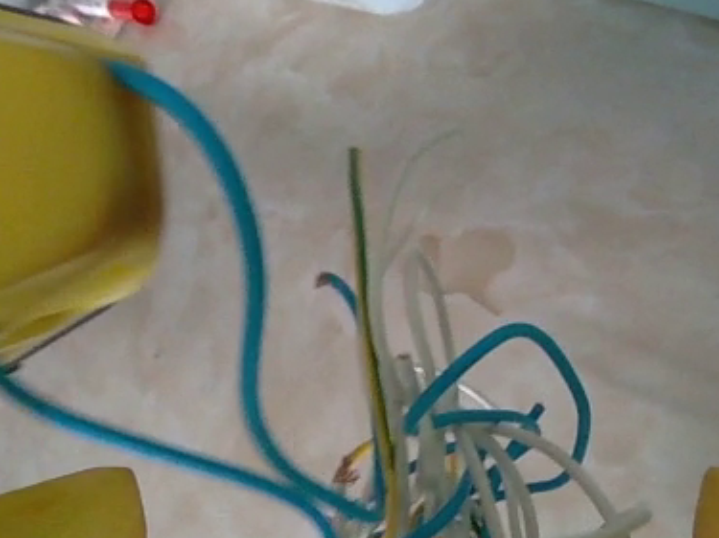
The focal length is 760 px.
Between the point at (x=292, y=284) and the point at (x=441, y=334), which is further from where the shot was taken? The point at (x=292, y=284)
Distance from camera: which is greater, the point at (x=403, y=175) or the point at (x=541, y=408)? The point at (x=403, y=175)
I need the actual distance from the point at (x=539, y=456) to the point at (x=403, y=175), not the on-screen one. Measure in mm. Approximately 119 millimetres
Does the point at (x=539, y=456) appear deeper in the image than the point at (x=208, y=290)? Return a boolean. False
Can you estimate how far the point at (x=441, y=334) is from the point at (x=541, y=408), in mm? Approximately 42 millimetres
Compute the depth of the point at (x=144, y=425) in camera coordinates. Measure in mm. Approximately 325 millimetres
